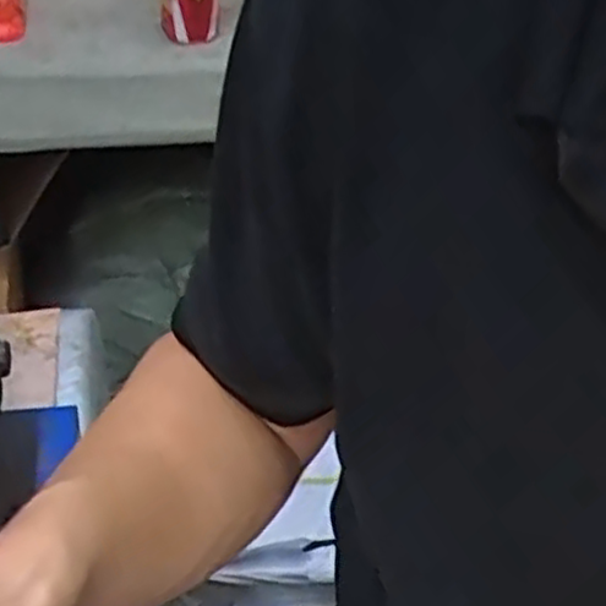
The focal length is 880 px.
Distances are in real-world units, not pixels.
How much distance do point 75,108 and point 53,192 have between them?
0.222 metres

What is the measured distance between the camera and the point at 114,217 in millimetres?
1393

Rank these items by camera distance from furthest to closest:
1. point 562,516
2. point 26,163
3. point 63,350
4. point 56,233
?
point 56,233
point 26,163
point 63,350
point 562,516

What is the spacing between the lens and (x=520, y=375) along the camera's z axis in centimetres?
27.4

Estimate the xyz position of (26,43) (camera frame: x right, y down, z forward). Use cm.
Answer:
(-35.0, -32.8, 108.9)

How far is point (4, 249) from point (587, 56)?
119.2 cm

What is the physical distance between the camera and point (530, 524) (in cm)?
28.9

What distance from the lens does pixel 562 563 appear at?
0.285m

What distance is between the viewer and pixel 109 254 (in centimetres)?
146.0

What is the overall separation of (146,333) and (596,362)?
1230mm

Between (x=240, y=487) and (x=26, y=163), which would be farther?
(x=26, y=163)

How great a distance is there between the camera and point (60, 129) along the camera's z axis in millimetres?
1098

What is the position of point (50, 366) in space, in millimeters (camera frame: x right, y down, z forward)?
(-190, 48, 655)

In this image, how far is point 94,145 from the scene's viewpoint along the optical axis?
1.145 meters

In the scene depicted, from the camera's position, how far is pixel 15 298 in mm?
1366

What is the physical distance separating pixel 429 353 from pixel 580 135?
0.100m

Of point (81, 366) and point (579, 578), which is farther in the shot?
point (81, 366)

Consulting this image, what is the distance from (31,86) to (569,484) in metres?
0.924

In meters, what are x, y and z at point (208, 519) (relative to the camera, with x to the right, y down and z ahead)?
(-0.041, 0.093, 0.379)

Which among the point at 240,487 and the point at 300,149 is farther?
the point at 240,487

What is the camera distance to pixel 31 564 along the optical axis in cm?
27.6

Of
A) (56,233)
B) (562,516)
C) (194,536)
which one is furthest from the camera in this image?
(56,233)

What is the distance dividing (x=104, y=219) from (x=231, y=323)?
41.86 inches
